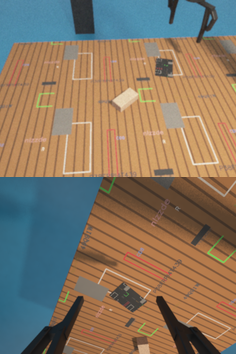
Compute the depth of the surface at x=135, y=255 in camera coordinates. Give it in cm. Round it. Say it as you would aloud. Twenty-two centimetres.
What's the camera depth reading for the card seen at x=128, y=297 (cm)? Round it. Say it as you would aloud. Twenty-six centimetres.
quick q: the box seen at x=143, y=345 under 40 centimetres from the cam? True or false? True.
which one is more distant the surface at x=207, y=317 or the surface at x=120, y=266 The surface at x=207, y=317.
